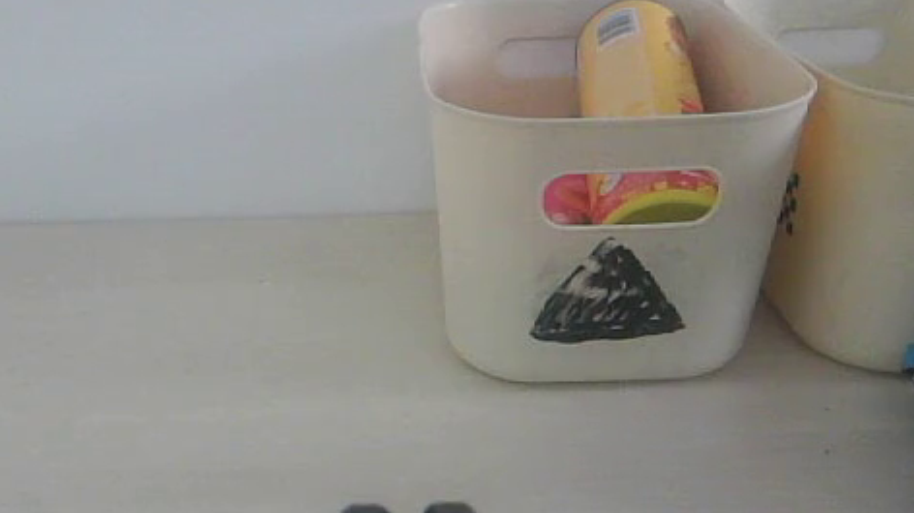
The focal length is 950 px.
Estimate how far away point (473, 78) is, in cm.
63.0
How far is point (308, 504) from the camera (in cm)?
42.6
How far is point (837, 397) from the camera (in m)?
0.482
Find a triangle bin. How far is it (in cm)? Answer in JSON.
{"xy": [473, 221], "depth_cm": 44.6}
